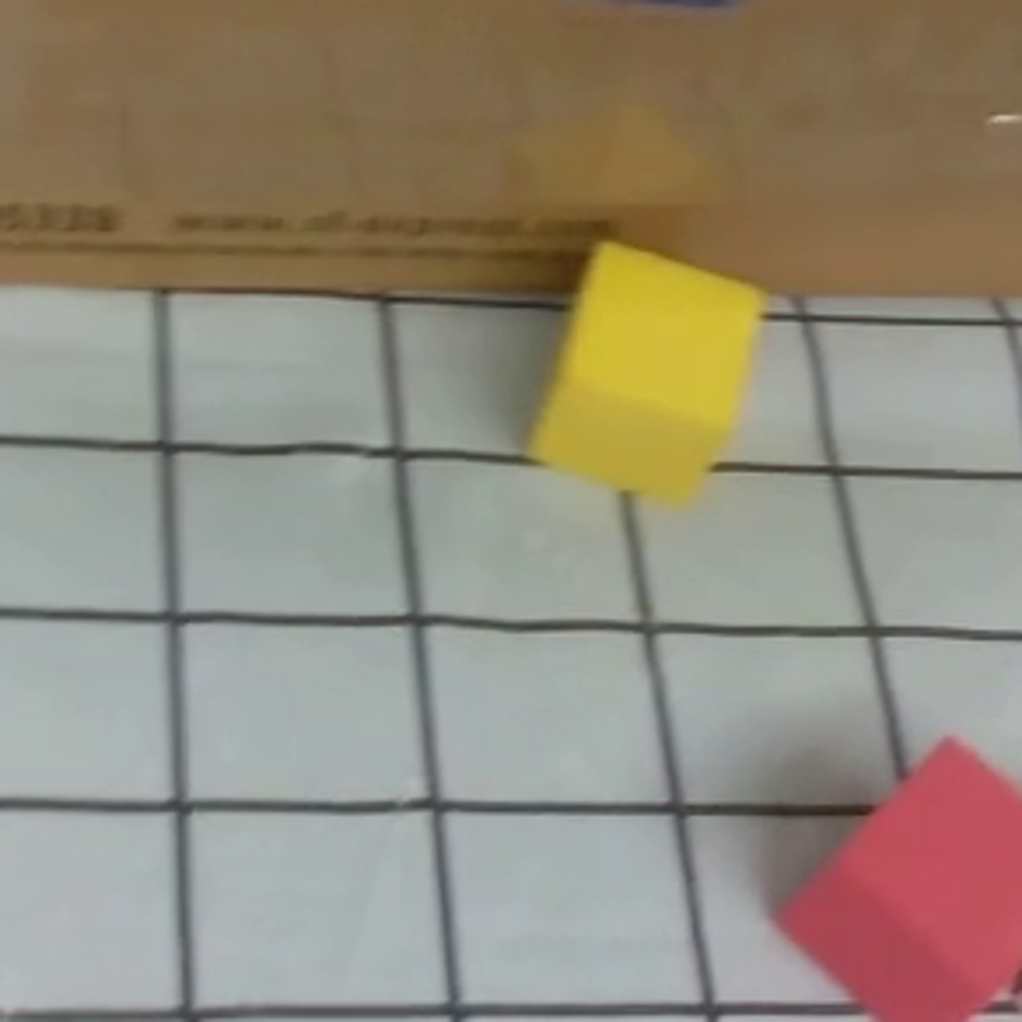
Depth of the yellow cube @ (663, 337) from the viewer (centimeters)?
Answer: Its depth is about 42.3 cm.
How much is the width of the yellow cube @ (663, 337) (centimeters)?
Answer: I'd estimate 3.6 cm.
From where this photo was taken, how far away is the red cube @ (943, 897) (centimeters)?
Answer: That's 37.0 cm.
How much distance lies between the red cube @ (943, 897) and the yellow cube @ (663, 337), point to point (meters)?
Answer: Looks like 0.124 m.
